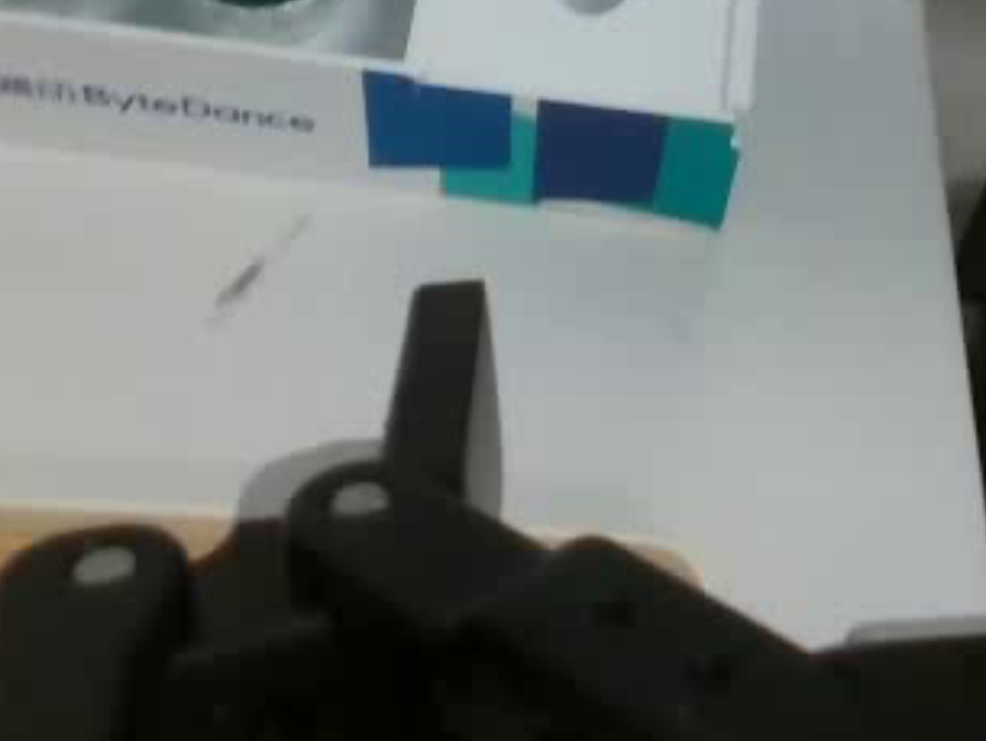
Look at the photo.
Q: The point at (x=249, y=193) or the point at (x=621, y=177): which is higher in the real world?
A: the point at (x=621, y=177)
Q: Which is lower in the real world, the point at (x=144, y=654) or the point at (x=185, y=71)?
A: the point at (x=185, y=71)
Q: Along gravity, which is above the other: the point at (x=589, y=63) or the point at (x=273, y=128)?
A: the point at (x=589, y=63)
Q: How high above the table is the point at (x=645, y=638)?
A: approx. 479 mm
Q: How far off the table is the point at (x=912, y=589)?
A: approx. 0 mm
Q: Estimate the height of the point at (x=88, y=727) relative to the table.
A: approx. 473 mm
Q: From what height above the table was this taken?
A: approx. 589 mm
